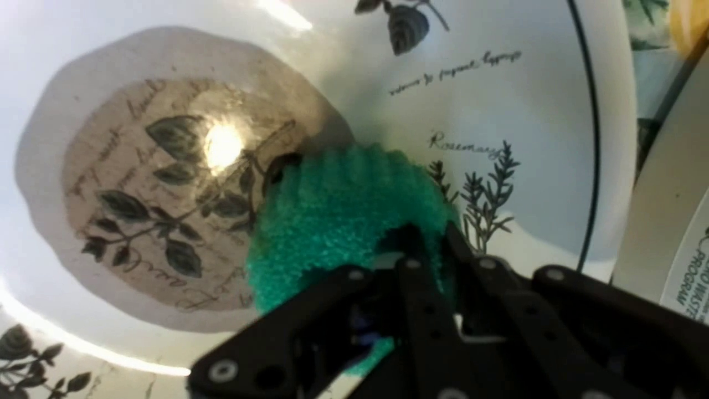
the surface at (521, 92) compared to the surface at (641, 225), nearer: The surface at (521, 92)
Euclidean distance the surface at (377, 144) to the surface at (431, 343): 4.2 inches
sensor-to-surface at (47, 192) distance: 6.9 inches
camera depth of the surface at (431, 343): 3.4 inches
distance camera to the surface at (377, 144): 6.9 inches
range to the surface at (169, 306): 8.2 inches
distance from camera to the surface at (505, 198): 6.5 inches
